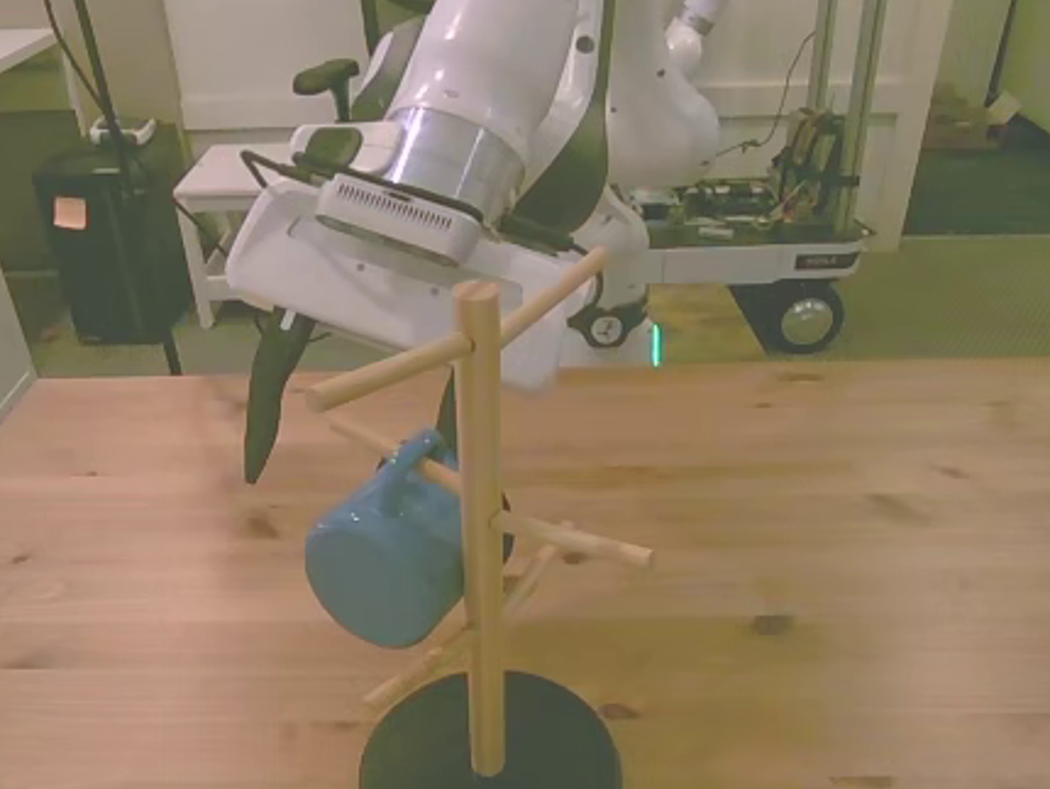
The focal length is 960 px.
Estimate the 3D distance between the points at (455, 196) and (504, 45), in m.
0.092
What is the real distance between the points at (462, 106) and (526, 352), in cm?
14.2
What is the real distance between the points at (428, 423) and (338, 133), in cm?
17.4
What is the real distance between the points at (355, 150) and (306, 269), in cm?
7.3
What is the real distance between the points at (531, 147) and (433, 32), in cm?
11.4
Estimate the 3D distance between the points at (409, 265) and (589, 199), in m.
0.176
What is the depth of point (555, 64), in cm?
56.6
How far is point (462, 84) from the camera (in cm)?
53.7
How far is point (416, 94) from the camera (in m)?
0.543
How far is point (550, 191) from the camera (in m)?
0.646
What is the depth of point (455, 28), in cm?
54.1
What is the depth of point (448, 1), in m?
0.552
